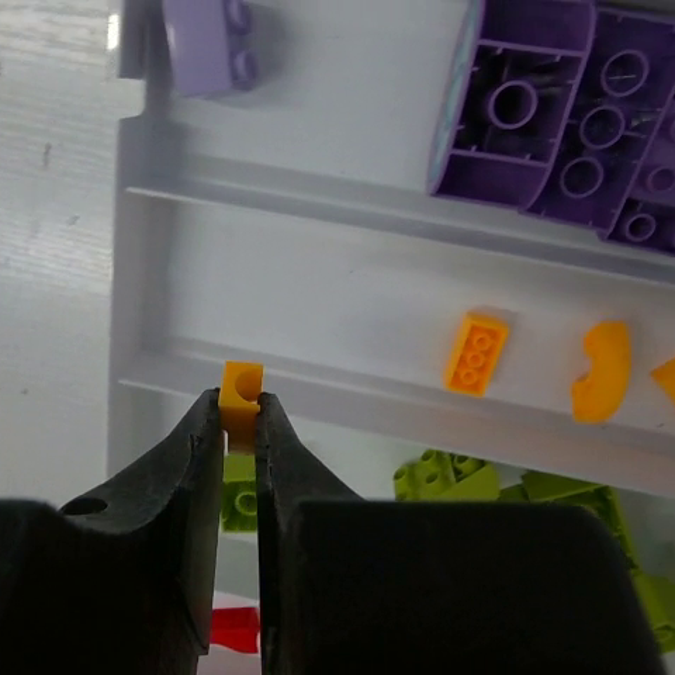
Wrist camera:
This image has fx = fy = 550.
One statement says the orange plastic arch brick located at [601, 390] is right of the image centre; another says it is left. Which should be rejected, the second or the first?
the second
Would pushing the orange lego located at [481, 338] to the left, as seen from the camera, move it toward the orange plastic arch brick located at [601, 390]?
no
